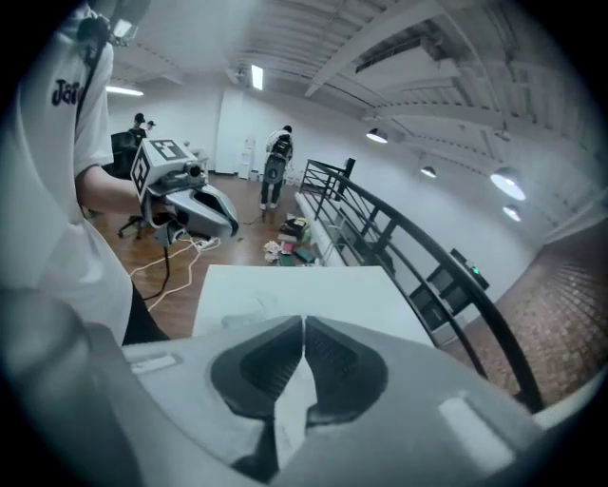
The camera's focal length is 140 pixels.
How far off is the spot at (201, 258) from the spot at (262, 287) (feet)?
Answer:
4.4 feet
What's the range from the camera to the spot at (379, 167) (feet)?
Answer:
14.6 feet
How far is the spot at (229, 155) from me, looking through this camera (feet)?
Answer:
11.0 feet
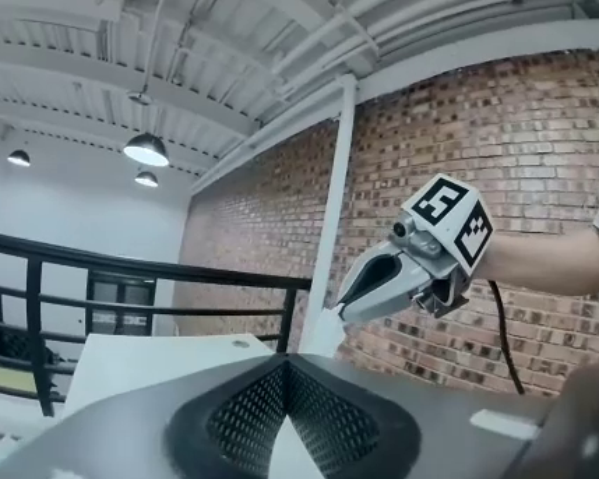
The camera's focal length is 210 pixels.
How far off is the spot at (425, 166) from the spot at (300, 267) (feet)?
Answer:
3.6 feet
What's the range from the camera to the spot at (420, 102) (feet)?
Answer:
3.6 feet
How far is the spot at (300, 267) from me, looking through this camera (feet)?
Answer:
5.4 feet
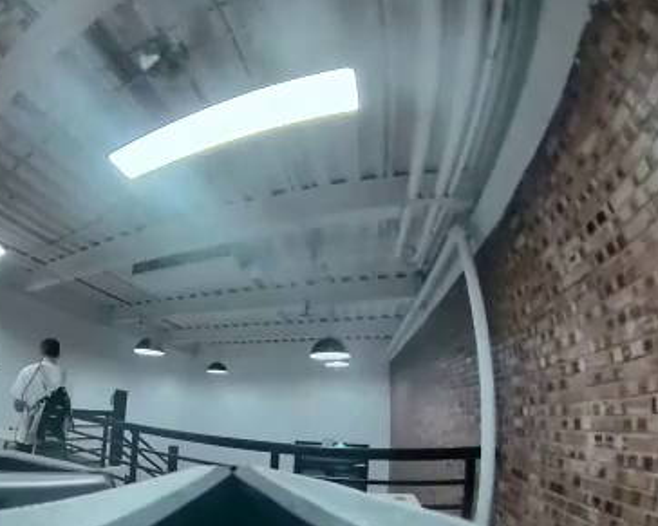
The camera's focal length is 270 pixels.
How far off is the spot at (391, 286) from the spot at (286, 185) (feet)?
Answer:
7.4 feet
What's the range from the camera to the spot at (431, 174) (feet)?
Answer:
7.6 feet
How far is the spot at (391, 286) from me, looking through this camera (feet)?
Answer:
13.0 feet
